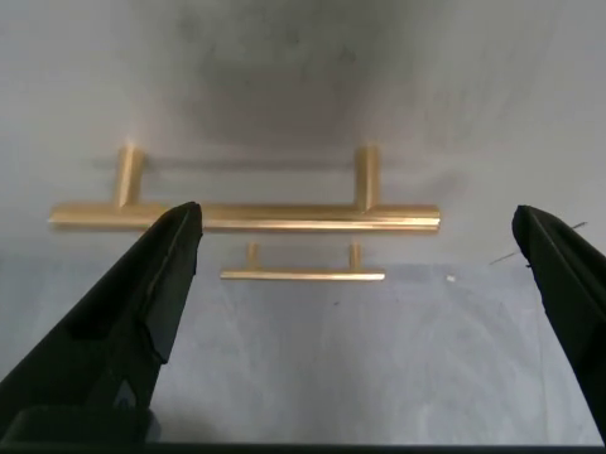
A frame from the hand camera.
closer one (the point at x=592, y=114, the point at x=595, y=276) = point at x=595, y=276
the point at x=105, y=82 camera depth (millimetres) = 143
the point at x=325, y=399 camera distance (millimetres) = 543
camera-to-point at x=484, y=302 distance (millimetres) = 549
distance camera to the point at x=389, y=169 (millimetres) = 203
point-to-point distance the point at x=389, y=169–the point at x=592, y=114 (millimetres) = 87
